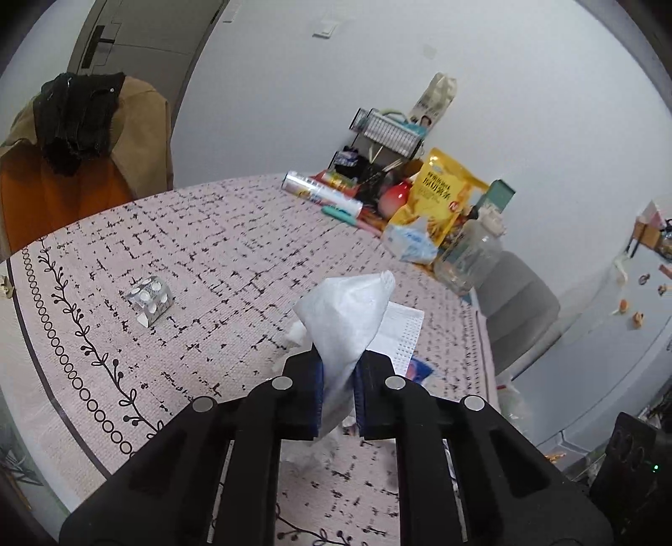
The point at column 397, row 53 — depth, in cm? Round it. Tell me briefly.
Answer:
Maybe 79 cm.
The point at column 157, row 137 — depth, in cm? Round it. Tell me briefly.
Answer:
Maybe 44 cm.
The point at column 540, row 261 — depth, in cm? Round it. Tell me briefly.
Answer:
Maybe 88 cm.
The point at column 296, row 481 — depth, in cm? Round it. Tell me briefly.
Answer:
Maybe 16 cm.
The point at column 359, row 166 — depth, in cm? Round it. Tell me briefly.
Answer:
Maybe 93 cm.
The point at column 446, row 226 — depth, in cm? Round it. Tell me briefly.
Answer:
Maybe 74 cm.
